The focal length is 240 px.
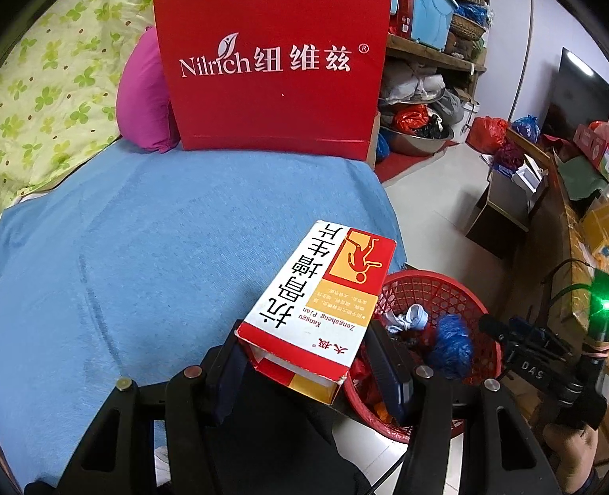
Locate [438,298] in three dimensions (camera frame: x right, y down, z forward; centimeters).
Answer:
(21.2, 7.8, 33.7)

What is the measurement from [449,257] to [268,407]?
32.97 inches

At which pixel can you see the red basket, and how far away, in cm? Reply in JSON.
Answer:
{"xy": [465, 292], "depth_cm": 30.2}

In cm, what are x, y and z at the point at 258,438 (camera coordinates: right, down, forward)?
(-3.3, 13.5, 13.1)

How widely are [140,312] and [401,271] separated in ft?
1.103

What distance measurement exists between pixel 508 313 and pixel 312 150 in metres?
0.579

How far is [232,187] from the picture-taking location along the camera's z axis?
1.089 ft

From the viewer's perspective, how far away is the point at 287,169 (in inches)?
14.03

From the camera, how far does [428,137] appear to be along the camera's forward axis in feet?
3.525

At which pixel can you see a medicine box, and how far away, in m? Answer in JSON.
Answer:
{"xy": [321, 296], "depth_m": 0.099}

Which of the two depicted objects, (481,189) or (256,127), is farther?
(481,189)

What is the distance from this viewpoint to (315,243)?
0.120 metres

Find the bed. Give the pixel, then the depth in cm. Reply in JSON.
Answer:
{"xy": [148, 248], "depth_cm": 26.1}

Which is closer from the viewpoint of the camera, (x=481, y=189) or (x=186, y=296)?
(x=186, y=296)

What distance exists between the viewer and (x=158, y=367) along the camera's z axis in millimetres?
177

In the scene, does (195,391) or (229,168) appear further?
(229,168)

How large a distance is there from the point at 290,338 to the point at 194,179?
1.124 feet

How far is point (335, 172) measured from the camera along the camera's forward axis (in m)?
0.352

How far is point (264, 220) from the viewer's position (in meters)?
0.293

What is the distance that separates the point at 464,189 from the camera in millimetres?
1054
